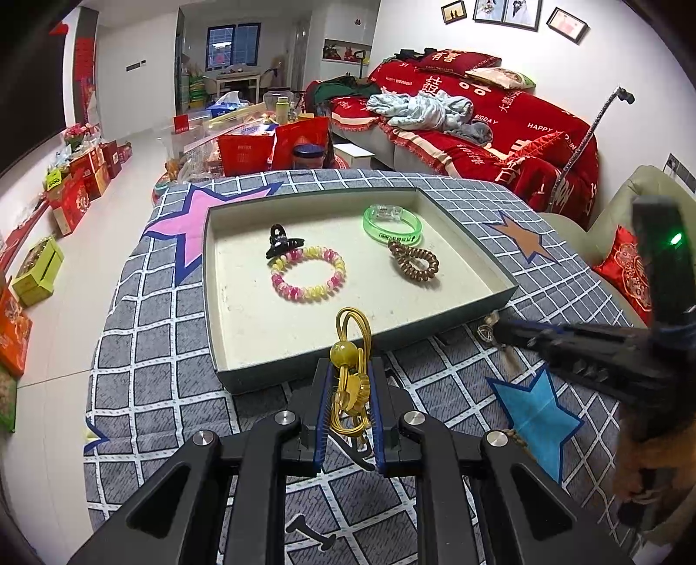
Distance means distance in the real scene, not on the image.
**I'm wondering how far the point at x=436, y=265 is from the point at x=464, y=405.**
142 millimeters

**Give the depth of the point at x=158, y=159 relative to the camera.**
1863 millimeters

**Estimate the camera's range to the point at x=440, y=327.**
222 millimeters

**Tell me how far it is between the point at x=158, y=159 and the point at x=396, y=121.**
2243 millimeters

**For this image, is the camera closer to the point at x=185, y=94 or not, when compared with the point at x=272, y=381? True or false?**
false

**Find the distance between the point at x=440, y=327 and the point at x=272, y=381.**
143 millimeters

